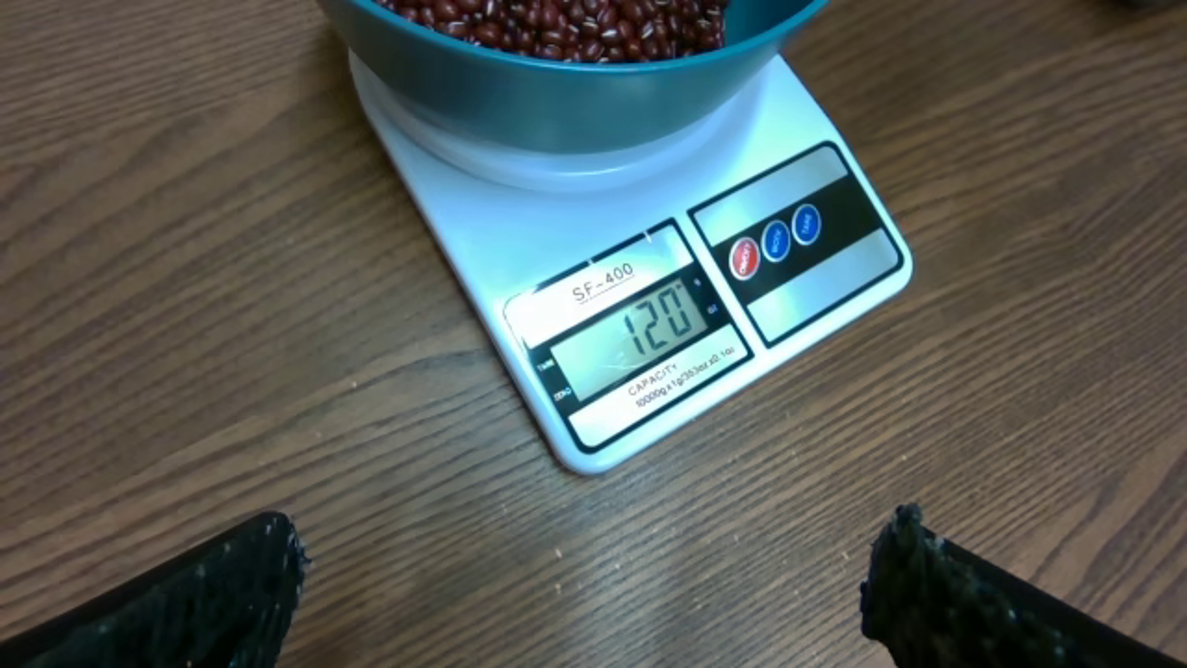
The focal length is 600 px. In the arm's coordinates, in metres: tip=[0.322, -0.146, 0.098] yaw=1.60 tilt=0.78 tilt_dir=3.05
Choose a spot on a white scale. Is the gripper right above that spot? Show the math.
White scale: at (661, 260)
Spot straight below the gripper: (556, 541)
Gap right in the picture ≈ 0.033 m
Gap up in the picture ≈ 0.091 m
Picture right, in the arm's axes = (cos(yaw), sin(yaw)) = (cos(1.60), sin(1.60)) = (-0.029, 1.000)
Picture up, in the arm's axes = (-sin(yaw), cos(yaw)) = (-1.000, -0.029)
Move = gap right × picture right + gap up × picture up = 0.033 × (-0.029, 1.000) + 0.091 × (-1.000, -0.029) = (-0.092, 0.030) m
Target = tip + move = (0.322, -0.146) + (-0.092, 0.030) = (0.230, -0.116) m
Length of the move = √((-0.092)² + 0.030²) = 0.097 m
Lined up (within 0.02 m)? 0.097 ≥ 0.02, so no
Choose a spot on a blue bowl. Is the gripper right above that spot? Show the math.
Blue bowl: at (505, 99)
Spot straight below the gripper: (556, 541)
Gap right in the picture ≈ -0.019 m
Gap up in the picture ≈ 0.099 m
Picture right, in the arm's axes = (cos(yaw), sin(yaw)) = (cos(1.60), sin(1.60)) = (-0.029, 1.000)
Picture up, in the arm's axes = (-sin(yaw), cos(yaw)) = (-1.000, -0.029)
Move = gap right × picture right + gap up × picture up = -0.019 × (-0.029, 1.000) + 0.099 × (-1.000, -0.029) = (-0.098, -0.022) m
Target = tip + move = (0.322, -0.146) + (-0.098, -0.022) = (0.224, -0.168) m
Length of the move = √((-0.098)² + (-0.022)²) = 0.100 m
Lined up (within 0.02 m)? 0.100 ≥ 0.02, so no
